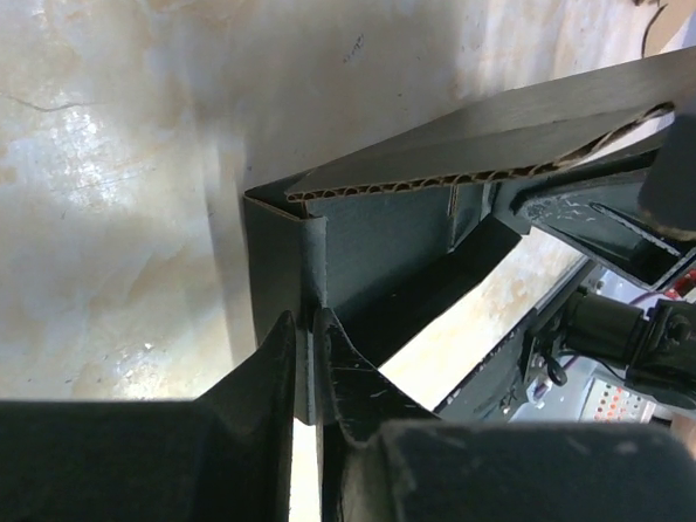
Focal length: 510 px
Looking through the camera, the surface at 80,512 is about 28 millimeters away.
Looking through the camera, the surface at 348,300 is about 206 millimeters away.
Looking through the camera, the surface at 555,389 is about 616 millimeters away.
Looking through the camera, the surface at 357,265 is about 204 millimeters away.
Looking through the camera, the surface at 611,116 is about 126 millimeters away.
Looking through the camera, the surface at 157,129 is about 119 millimeters away.
